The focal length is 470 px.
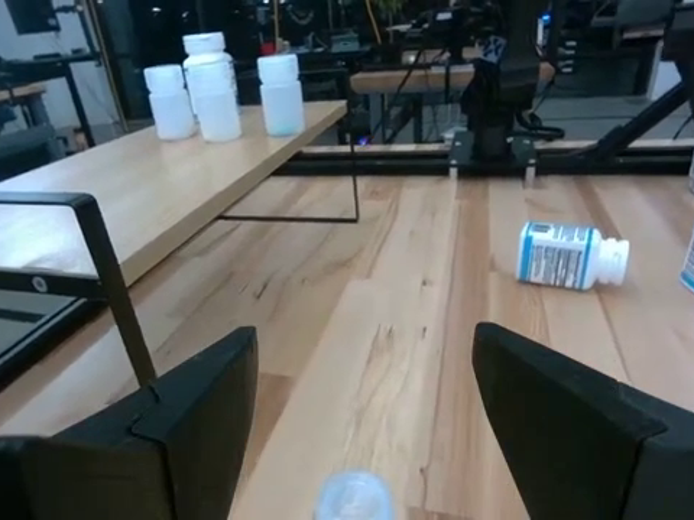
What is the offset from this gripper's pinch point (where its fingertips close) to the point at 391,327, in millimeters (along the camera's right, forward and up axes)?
(32, 280, -35)

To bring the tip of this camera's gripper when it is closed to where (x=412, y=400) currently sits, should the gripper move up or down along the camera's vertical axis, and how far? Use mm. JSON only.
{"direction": "down", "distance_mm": 74}

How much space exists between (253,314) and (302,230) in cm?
18.6

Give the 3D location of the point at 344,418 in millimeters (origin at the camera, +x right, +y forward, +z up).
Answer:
(-2, 305, -103)

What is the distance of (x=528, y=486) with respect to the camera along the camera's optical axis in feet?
0.28

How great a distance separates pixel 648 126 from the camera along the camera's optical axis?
2.106 ft

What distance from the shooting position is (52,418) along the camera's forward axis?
31.7cm

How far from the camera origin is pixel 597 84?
140.14 inches

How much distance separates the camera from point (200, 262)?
0.53 metres

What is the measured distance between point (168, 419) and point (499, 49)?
0.67 metres

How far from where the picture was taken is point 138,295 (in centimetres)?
46.8

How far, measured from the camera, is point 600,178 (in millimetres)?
660

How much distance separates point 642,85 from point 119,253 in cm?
425.1

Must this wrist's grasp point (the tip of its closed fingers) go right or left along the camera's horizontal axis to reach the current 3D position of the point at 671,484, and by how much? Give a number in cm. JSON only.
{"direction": "right", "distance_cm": 3.3}

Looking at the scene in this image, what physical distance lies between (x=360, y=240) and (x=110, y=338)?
0.925 ft

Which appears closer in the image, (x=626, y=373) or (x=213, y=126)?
(x=626, y=373)

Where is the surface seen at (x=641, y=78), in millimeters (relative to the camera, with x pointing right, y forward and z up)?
(2150, 3540, 1329)

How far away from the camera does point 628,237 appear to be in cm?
50.1

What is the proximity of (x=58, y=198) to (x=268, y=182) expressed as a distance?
0.60 meters

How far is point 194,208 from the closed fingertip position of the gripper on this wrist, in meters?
0.17

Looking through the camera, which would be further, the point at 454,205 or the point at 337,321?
the point at 454,205

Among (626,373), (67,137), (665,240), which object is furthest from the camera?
(67,137)

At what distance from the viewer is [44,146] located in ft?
10.13

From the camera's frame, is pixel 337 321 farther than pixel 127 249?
Yes

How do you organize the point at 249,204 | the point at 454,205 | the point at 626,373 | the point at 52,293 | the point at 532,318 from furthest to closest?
the point at 249,204, the point at 454,205, the point at 532,318, the point at 626,373, the point at 52,293

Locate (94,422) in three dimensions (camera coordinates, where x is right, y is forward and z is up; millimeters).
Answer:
(-34, 61, -22)

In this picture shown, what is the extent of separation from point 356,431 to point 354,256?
0.792 feet
